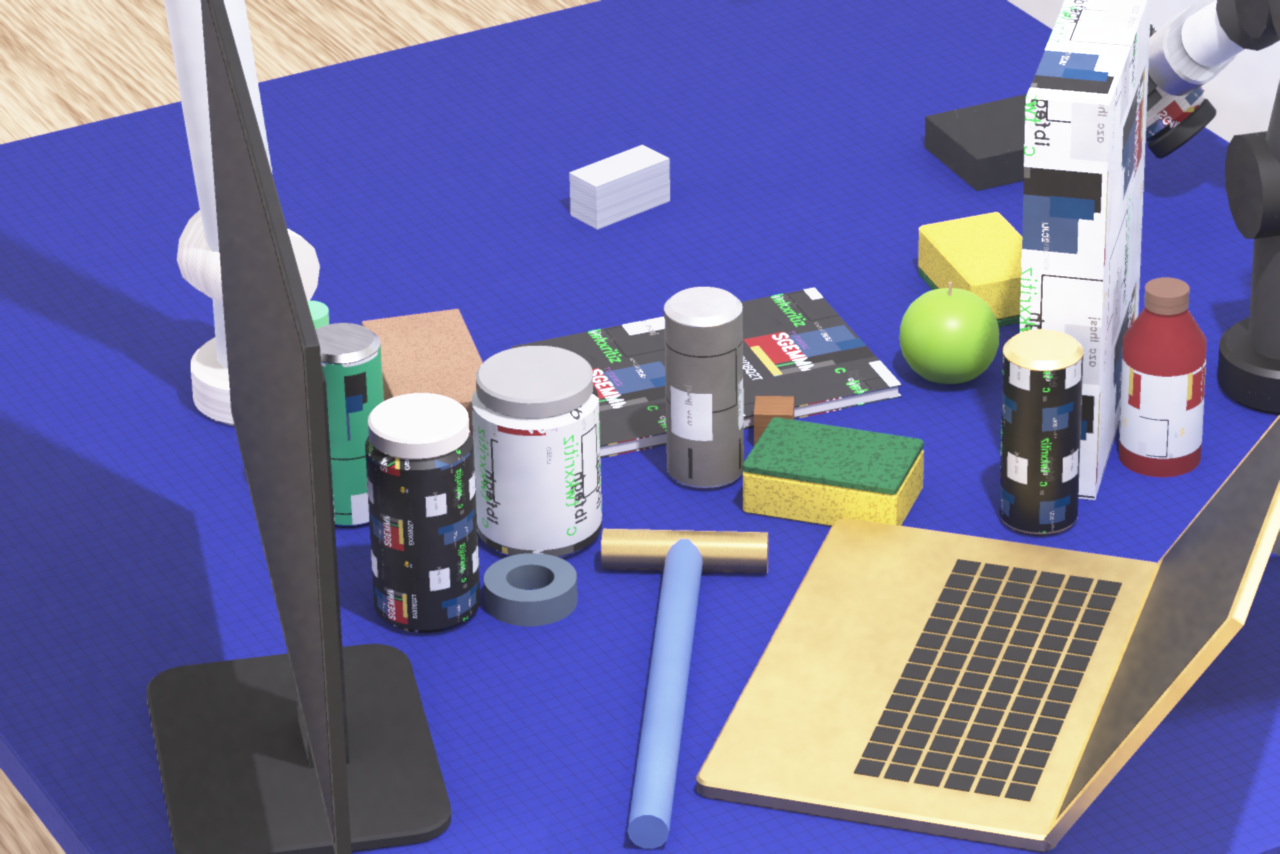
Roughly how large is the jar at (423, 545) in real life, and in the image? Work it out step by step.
Real size ≈ 15.6 cm
Endpoints: (416, 393), (428, 632)
Size in pixels = sqrt((428 - 416)^2 + (632 - 393)^2) = 239 px
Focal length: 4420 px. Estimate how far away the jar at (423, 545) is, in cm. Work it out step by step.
Depth = focal length * real size / size in pixels = 4420 * 15.6 / 239 = 288.5 cm
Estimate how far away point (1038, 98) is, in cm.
288.0
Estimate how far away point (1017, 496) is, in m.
2.964
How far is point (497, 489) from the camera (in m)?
2.938
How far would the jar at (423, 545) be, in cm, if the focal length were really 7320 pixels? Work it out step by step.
Depth = focal length * real size / size in pixels = 7320 * 15.6 / 239 = 477.8 cm
